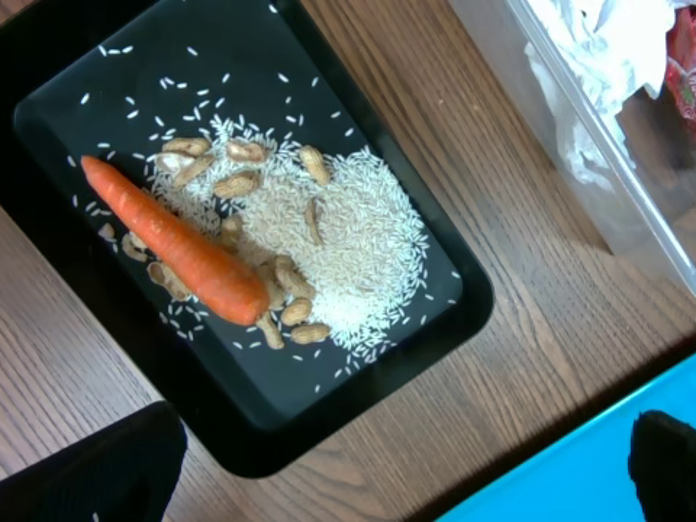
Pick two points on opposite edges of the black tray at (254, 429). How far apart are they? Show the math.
Real size ~ 19.2 cm
Edges: (77, 294), (360, 94)
Apparent size = sqrt((360 - 77)**2 + (294 - 94)**2) = 347 px
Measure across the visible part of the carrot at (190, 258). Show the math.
Real size ~ 12.3 cm
Edges: (90, 184), (261, 312)
Apparent size = sqrt((261 - 90)**2 + (312 - 184)**2) = 214 px
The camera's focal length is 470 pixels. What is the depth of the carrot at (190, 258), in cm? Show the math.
Depth = focal length * real size / apparent size = 470 * 12.3 / 214 = 27.0 cm
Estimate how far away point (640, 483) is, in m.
0.09
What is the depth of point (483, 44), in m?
0.28
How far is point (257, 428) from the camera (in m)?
0.31
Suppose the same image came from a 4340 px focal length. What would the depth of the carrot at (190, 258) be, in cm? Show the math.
Depth = focal length * real size / apparent size = 4340 * 12.3 / 214 = 249.4 cm
